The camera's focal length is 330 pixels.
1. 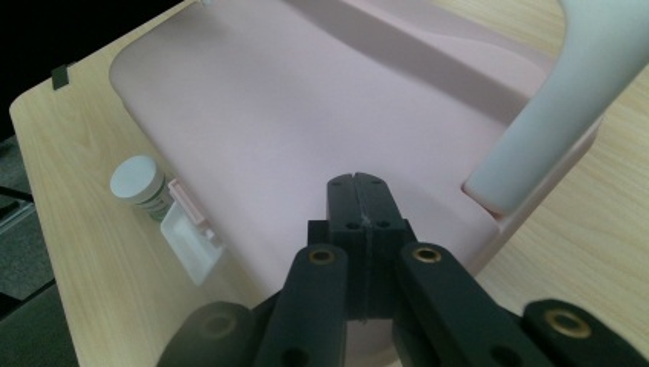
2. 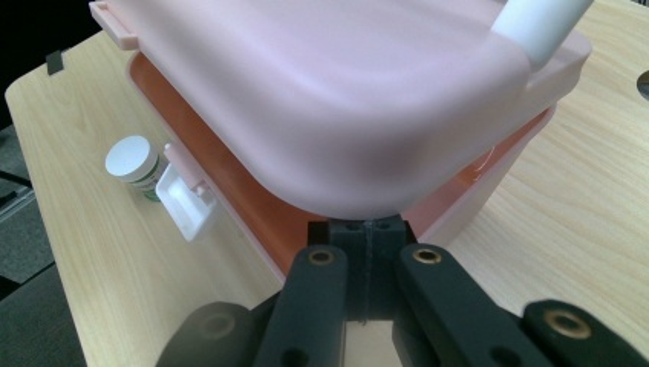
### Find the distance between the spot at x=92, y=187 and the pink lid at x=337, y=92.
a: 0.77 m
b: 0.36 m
b: 0.36 m

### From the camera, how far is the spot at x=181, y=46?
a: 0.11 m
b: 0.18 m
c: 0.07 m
a: 0.11 m

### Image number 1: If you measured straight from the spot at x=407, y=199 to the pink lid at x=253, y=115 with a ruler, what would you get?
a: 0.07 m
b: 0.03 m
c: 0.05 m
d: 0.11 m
a: 0.07 m

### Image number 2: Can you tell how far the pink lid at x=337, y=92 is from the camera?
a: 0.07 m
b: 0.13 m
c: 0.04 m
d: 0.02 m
a: 0.07 m

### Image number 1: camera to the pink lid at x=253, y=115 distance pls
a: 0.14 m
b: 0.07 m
a: 0.14 m

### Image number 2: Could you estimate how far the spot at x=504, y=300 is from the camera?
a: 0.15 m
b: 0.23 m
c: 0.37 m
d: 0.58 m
b: 0.23 m

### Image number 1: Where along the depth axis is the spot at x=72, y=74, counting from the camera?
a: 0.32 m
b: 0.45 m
b: 0.45 m

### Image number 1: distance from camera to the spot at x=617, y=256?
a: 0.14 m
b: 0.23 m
b: 0.23 m

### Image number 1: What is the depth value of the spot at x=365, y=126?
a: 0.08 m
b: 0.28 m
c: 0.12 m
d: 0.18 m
c: 0.12 m

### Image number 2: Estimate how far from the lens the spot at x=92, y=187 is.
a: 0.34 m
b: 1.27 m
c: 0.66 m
a: 0.34 m

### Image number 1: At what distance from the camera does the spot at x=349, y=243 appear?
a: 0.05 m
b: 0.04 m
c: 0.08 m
c: 0.08 m

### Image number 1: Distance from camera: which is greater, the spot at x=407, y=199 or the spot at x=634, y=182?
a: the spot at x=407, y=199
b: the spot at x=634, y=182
b: the spot at x=634, y=182

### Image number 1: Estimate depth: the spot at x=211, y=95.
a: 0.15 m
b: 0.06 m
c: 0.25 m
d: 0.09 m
a: 0.15 m

